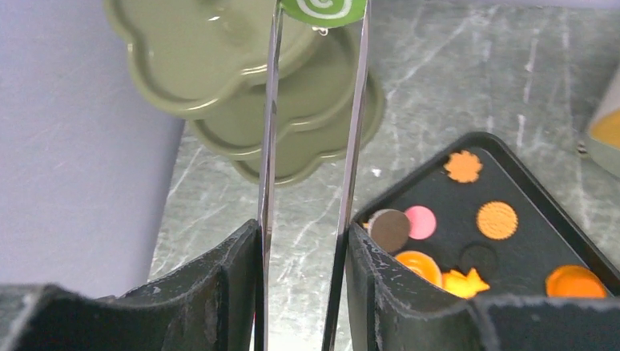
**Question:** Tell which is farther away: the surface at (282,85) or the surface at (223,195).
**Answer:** The surface at (223,195)

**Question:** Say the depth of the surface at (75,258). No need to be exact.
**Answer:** Approximately 452 mm

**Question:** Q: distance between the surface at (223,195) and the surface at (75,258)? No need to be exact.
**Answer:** Approximately 208 mm

